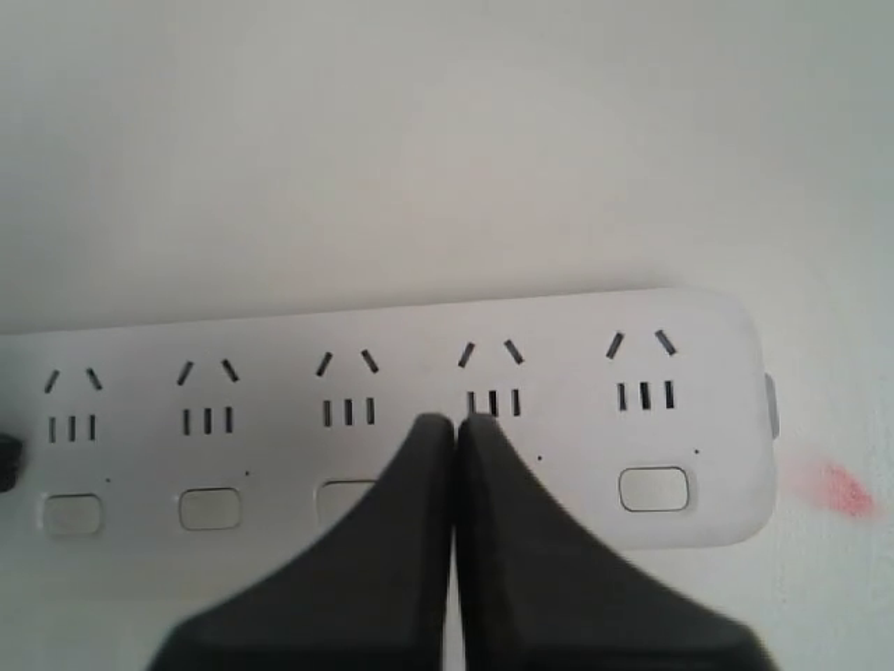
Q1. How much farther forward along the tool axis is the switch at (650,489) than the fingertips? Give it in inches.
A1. 2.3 inches

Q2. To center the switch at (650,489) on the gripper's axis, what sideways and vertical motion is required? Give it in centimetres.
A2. 5.5 centimetres right, 3.9 centimetres down

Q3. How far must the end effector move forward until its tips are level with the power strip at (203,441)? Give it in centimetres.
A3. 7.8 centimetres

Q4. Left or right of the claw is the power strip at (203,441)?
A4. left

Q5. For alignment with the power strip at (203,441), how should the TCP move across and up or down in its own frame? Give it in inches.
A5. 2.9 inches left, 1.4 inches down

